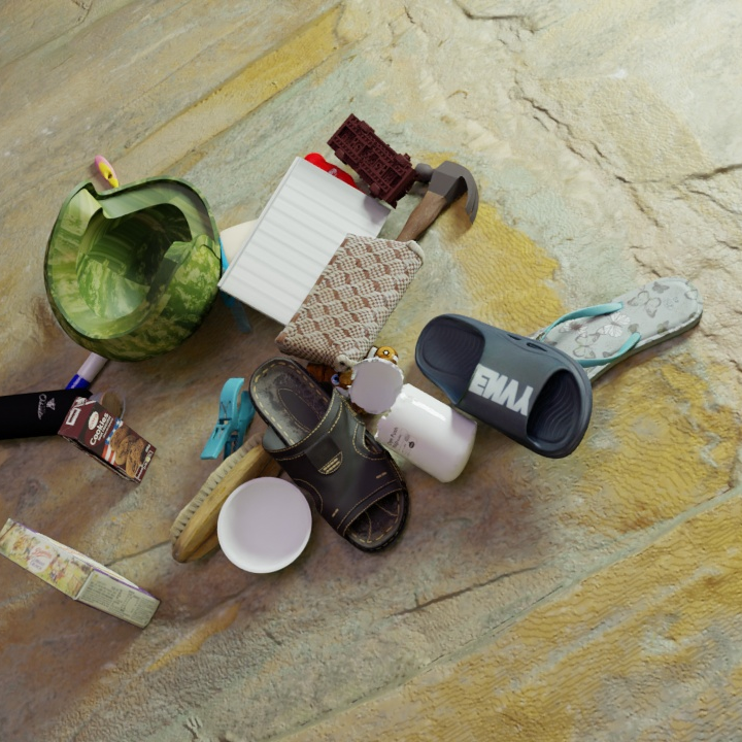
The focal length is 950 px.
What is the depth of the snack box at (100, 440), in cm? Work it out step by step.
Opposite edges: (68, 411), (149, 465)
Real span parallel to the image plane ~ 12.1 cm
Apparent span = sqrt((149 - 68)**2 + (465 - 411)**2) = 97 px
Depth = focal length * real span / apparent span = 950 * 12.1 / 97 = 118.5 cm
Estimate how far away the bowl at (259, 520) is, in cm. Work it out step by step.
Opposite edges: (264, 477), (264, 574)
Real span parallel to the image plane ~ 11.2 cm
Apparent span = 574 - 477 = 97 px
Depth = focal length * real span / apparent span = 950 * 11.2 / 97 = 109.7 cm
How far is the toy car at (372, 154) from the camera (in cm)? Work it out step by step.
Opposite edges: (334, 132), (409, 191)
Real span parallel to the image plane ~ 12.8 cm
Apparent span = sqrt((409 - 334)**2 + (191 - 132)**2) = 95 px
Depth = focal length * real span / apparent span = 950 * 12.8 / 95 = 128.0 cm
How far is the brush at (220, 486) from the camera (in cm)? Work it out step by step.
Opposite edges: (264, 450), (173, 558)
Real span parallel to the image plane ~ 16.8 cm
Apparent span = sqrt((264 - 173)**2 + (558 - 450)**2) = 141 px
Depth = focal length * real span / apparent span = 950 * 16.8 / 141 = 113.2 cm
